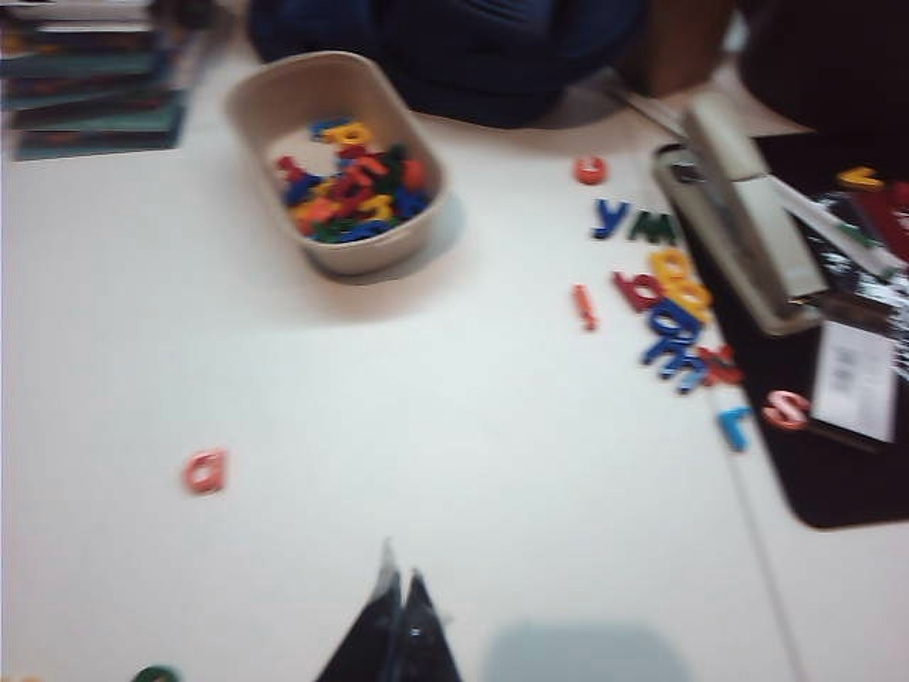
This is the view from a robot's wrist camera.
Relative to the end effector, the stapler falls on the right.
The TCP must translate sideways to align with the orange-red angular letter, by 14 cm left.
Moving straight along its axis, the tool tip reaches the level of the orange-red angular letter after 20 cm.
